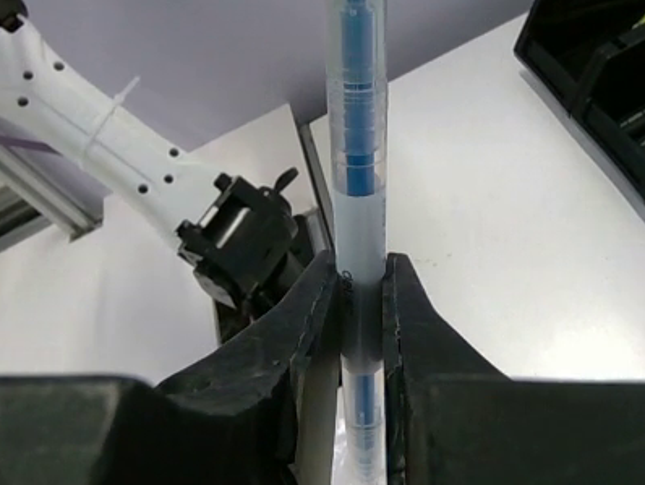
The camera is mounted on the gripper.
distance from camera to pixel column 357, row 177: 115 millimetres
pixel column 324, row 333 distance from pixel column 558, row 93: 533 millimetres
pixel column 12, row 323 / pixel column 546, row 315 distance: 607 millimetres
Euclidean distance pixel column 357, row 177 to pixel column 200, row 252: 377 millimetres
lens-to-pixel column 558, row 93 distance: 559 millimetres
